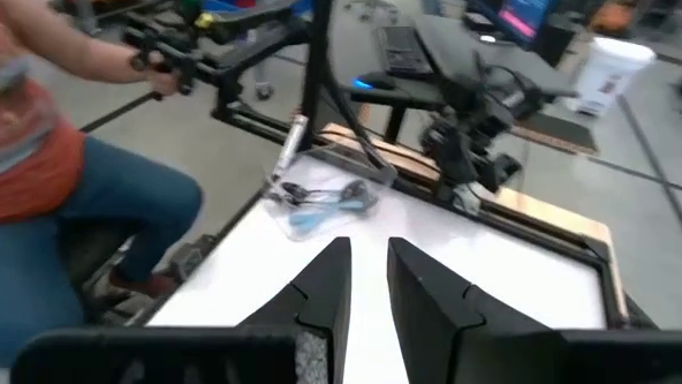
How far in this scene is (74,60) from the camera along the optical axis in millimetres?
799

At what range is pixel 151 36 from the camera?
0.725 m

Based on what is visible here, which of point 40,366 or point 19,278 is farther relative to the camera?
point 19,278

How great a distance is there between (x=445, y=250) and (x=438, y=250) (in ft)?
0.053

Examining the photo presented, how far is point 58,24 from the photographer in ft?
2.530

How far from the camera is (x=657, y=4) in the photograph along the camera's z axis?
4621mm

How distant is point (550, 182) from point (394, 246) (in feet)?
10.297

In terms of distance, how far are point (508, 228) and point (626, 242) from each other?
2.097 meters

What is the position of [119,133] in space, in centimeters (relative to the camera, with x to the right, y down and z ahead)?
(-128.3, -34.0, 211.0)

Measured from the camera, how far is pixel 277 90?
9.229 feet

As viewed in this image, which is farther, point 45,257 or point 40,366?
point 45,257

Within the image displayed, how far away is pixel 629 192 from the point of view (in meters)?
2.901

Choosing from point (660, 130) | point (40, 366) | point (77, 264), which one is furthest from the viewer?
point (660, 130)

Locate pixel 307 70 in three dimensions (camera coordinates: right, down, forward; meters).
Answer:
(-0.074, -0.260, 0.797)

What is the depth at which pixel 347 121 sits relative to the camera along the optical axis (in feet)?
2.959

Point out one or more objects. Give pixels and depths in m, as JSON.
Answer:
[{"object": "orange shirt", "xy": [19, 107], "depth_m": 0.751}]

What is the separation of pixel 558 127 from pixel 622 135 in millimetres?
685

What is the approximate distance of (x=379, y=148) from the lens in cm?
104.7
